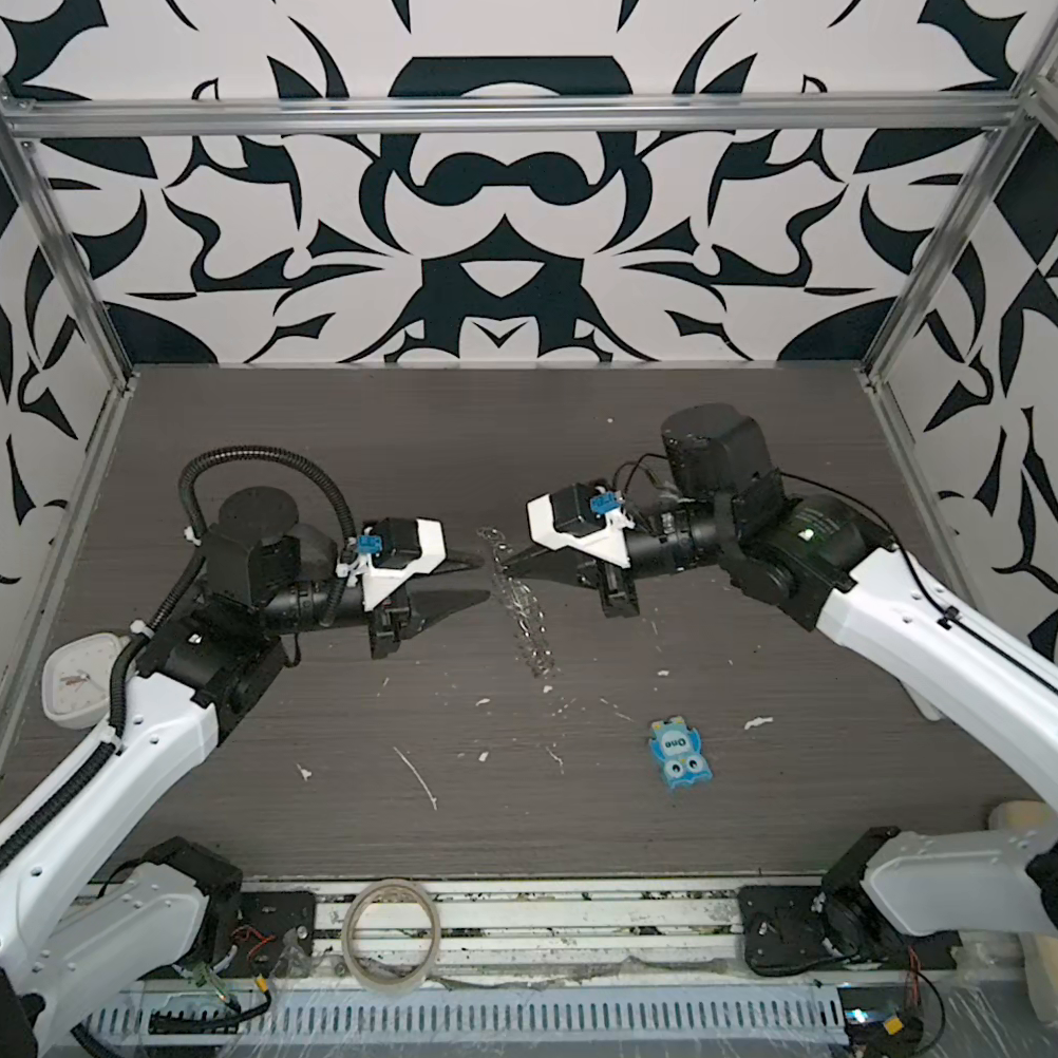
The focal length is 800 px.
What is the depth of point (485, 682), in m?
0.92
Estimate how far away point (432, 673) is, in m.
0.92
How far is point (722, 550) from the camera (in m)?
0.56
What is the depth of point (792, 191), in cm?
104.9
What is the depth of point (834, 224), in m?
1.09
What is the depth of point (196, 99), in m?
0.94
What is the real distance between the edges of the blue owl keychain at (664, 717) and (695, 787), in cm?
7.5
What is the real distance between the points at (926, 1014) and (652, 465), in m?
0.57
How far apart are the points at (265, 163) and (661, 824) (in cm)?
89.2
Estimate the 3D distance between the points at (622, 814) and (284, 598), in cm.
45.1
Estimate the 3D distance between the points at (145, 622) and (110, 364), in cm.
75.5
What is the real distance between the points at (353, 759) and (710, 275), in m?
0.81
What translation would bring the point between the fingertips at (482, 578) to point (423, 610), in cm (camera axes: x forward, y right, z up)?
-5.4, -4.7, -1.7
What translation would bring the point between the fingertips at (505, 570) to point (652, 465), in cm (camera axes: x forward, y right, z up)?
-5.2, 11.0, 8.9
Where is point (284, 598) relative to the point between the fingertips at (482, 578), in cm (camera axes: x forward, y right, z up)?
-6.4, -15.4, -0.5
